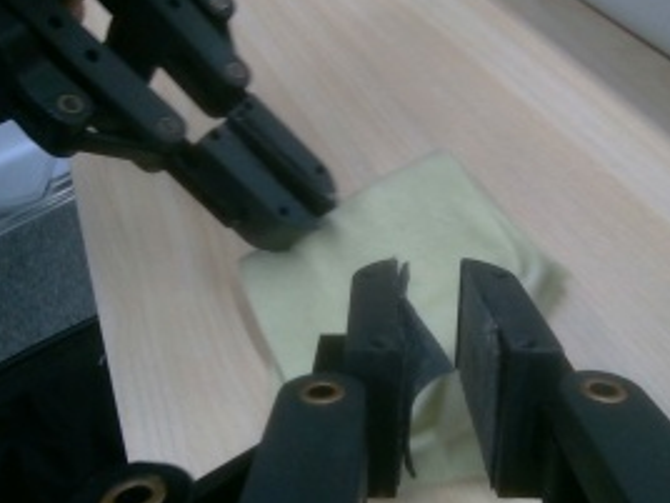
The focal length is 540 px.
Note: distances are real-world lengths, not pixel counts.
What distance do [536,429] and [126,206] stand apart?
21.9cm

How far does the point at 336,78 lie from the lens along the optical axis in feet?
0.874

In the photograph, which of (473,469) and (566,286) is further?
(566,286)

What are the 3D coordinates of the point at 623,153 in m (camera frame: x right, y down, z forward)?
(0.109, -0.037, 0.198)

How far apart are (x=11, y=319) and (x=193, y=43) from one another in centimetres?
118.2

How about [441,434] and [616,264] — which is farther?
[616,264]

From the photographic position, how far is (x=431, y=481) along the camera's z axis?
0.483 ft

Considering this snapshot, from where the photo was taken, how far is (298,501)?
0.158 ft

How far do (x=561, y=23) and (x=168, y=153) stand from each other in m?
0.202

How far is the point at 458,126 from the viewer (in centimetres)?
22.8

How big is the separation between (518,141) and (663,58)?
3.00 inches

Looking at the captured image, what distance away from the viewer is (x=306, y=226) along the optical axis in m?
0.155

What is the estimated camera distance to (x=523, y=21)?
25.9cm

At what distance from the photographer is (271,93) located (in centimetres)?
27.1

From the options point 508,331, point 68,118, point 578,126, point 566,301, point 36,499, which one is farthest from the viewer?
point 36,499

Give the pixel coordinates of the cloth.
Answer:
(413,231)

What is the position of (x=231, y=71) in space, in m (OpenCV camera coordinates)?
(-0.028, -0.050, 0.156)

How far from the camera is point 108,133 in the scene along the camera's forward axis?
5.62 inches
